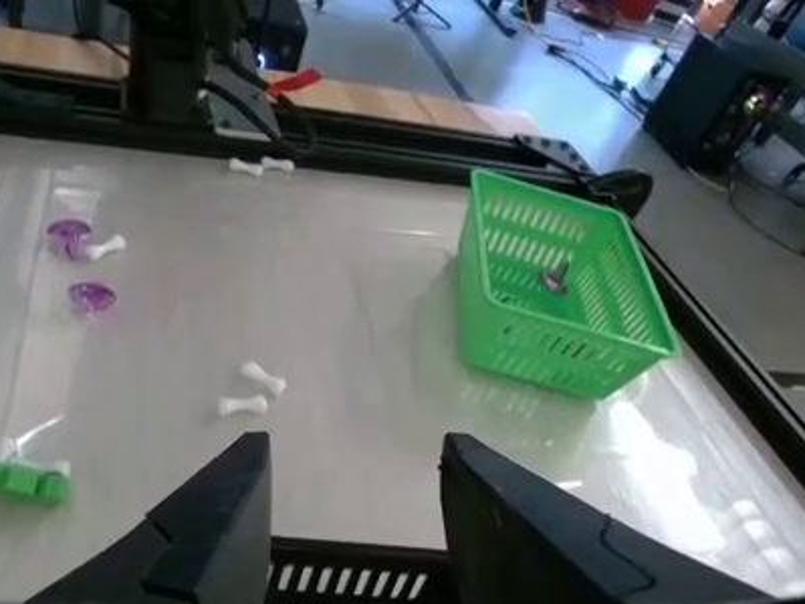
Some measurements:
Is the green basket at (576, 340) leftward or rightward of the gripper? Reply in plain English. Answer: In the photo, the green basket is found to the right of the gripper.
Is the white bone at (253, 370) leftward or rightward of the gripper? Reply in plain English. Answer: In the photo, the white bone at (253, 370) is found to the left of the gripper.
Is the green basket still farther away than 11 centimetres along the line the tool tip is pointing? Answer: yep
